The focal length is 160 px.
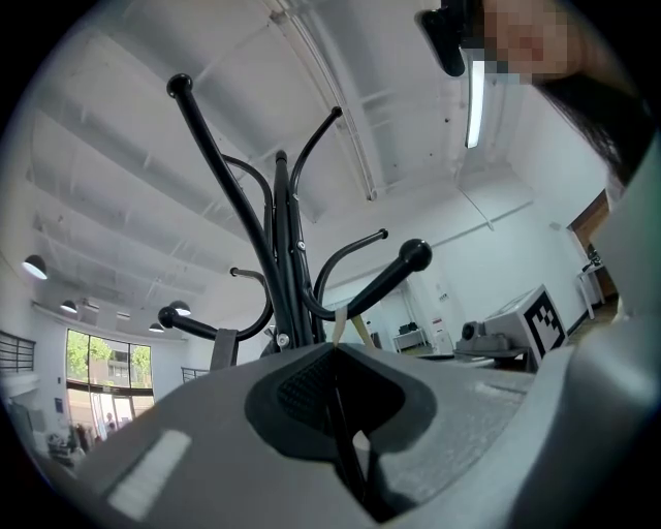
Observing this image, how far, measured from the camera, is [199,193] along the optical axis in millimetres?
1885

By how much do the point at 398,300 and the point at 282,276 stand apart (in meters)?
4.320

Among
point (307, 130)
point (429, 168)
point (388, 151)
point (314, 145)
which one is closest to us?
point (314, 145)

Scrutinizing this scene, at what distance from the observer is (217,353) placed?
11.4 centimetres

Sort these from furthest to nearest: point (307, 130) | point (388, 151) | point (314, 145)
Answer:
point (388, 151)
point (307, 130)
point (314, 145)

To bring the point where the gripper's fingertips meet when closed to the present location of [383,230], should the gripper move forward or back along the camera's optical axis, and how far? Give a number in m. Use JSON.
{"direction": "forward", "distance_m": 0.193}

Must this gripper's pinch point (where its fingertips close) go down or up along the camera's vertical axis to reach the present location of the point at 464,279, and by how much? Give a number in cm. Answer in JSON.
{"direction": "down", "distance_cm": 12.0}

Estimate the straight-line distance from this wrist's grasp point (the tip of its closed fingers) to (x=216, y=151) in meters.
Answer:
0.177

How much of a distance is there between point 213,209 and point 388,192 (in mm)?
3102

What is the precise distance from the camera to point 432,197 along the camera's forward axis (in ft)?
7.324

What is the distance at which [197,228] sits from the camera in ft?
7.754

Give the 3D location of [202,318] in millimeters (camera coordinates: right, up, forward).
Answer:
(-3713, -1490, 3588)

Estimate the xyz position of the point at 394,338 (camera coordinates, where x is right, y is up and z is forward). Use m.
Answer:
(1.558, -1.824, 3.618)

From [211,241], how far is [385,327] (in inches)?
177.75

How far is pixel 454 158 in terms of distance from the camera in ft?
6.195

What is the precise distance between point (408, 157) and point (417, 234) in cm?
126.0

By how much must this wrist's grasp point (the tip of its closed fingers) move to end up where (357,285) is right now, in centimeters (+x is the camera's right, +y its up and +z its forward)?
(61.9, -41.9, 372.9)

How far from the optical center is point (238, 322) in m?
3.162

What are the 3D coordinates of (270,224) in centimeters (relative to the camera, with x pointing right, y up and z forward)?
(-8.4, 5.7, 19.7)

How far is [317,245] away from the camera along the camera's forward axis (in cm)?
286.9

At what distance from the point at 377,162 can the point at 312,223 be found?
1.644 metres

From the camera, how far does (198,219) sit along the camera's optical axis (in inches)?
87.65

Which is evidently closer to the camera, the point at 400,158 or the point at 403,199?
the point at 400,158

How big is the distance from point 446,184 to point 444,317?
8.126 ft

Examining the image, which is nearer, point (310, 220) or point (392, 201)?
point (392, 201)

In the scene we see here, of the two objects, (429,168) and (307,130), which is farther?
(429,168)

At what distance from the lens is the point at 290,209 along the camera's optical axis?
0.207m
